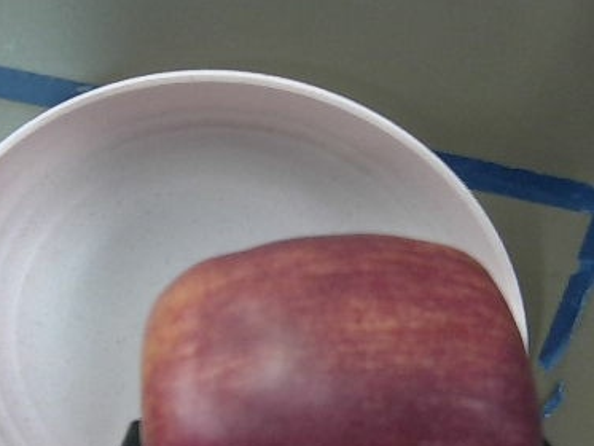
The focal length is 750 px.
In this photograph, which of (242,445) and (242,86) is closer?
(242,445)

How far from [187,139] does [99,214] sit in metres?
0.04

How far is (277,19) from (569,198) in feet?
0.36

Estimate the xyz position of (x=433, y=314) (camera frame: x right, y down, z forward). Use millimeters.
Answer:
(22, 15, 118)

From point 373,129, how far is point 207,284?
10.2 centimetres

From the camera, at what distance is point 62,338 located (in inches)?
9.95

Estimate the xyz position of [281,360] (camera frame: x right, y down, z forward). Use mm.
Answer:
(-2, 21, 112)

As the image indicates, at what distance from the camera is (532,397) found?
12.3 cm

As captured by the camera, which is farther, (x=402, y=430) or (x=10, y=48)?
(x=10, y=48)

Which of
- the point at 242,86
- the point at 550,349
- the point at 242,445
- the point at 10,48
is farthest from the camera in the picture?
the point at 550,349

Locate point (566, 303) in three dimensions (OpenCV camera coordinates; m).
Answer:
(0.092, 0.028, 0.257)

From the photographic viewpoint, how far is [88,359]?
10.06 inches

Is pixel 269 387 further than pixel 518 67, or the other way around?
pixel 518 67

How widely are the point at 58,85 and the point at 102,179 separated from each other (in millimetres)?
32

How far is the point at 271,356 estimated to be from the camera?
11.3 cm

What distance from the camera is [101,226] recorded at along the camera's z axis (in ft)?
0.79

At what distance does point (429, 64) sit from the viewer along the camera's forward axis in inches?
9.21

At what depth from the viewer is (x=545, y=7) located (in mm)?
230

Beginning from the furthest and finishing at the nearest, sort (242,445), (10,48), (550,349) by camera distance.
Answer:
(550,349) → (10,48) → (242,445)

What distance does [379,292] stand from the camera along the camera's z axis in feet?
0.39

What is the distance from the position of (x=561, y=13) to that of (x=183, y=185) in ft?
0.41

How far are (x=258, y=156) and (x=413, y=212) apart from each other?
5.1 centimetres

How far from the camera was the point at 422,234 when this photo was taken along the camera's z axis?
9.29 inches
